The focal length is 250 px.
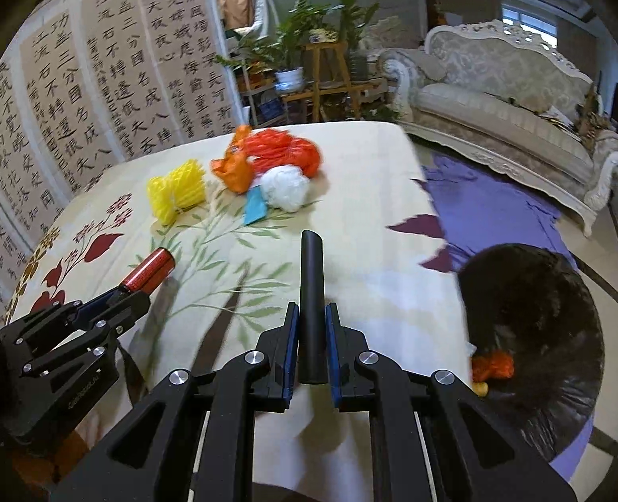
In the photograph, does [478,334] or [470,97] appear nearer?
[478,334]

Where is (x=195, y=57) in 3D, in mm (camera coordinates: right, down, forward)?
(-514, -872, 761)

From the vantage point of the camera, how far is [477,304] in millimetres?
264

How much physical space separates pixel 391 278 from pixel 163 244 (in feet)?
0.719

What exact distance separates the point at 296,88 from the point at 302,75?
9.1cm

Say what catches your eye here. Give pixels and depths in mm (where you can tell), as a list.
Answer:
- black plastic rubbish bag (532, 332)
- slim black tube (311, 295): 126 mm
- orange scrap (494, 366): 268 mm

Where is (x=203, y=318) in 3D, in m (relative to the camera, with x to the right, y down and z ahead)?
(-0.076, 0.048, 0.162)

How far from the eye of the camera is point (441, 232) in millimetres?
182

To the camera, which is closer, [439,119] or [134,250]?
[134,250]

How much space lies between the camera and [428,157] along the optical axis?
1398 millimetres

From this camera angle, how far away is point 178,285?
186 millimetres

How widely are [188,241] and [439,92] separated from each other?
162.4 cm

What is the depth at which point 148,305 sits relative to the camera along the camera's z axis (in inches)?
5.79

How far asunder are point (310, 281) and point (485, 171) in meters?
1.664

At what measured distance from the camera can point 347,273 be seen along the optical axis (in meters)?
0.170

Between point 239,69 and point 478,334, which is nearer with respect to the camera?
point 478,334

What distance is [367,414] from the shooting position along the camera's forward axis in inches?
4.22

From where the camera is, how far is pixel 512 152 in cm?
99.3
